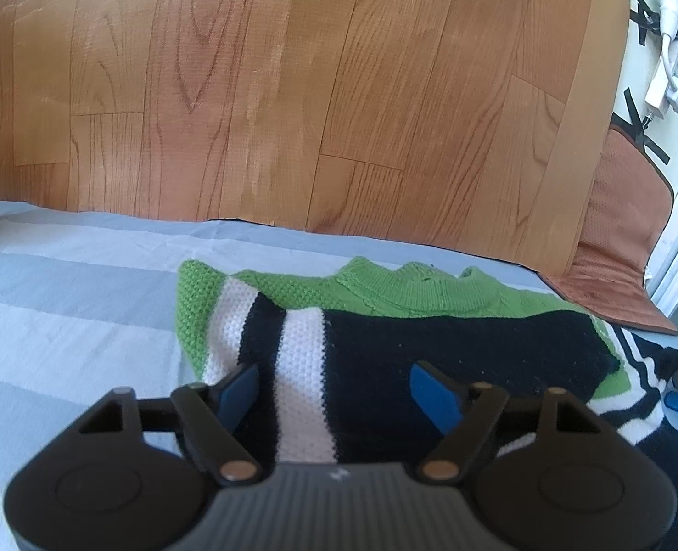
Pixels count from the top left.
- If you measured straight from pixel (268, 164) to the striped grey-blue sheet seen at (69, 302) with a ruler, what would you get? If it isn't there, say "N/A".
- 20.3 cm
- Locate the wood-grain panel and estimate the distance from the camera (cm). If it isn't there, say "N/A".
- (284, 110), 27.1 cm
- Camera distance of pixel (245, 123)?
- 27.1 cm
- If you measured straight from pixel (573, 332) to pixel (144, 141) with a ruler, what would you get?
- 40.1 cm
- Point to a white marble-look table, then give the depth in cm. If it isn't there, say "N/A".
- N/A
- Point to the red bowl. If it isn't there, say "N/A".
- N/A
